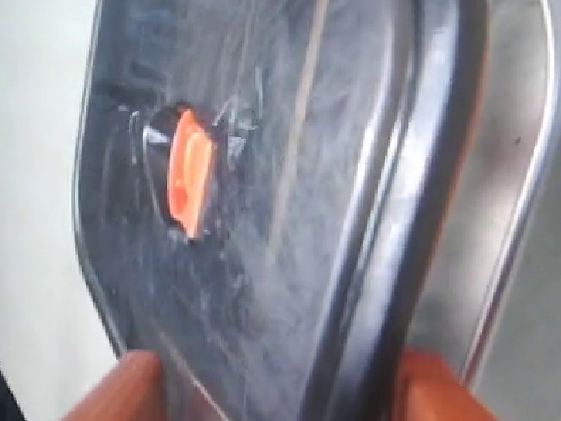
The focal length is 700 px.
How far away from the viewer does pixel (415, 124) sit? Report lengths in inches.
approximately 3.9 inches
what's the real distance pixel (537, 374) to pixel (415, 124)
Report lengths in inches.
approximately 4.7 inches
camera to pixel (282, 413) distance pls
Report lengths in inches.
approximately 4.7 inches
Please tell me the depth of pixel (305, 326) as seen from the camera. Report lengths in inches.
approximately 4.6 inches
Looking at this photo, what's the depth of pixel (364, 285)? Report lengths in inches.
approximately 4.2 inches
What's the distance between pixel (150, 397) and pixel (282, 413)? Report lengths in inches.
approximately 1.1 inches
Depth estimate for pixel (150, 397), please. Report lengths in inches.
approximately 4.1 inches
Would you say pixel (537, 374) sits under 5 inches away from the camera? Return a boolean.
false
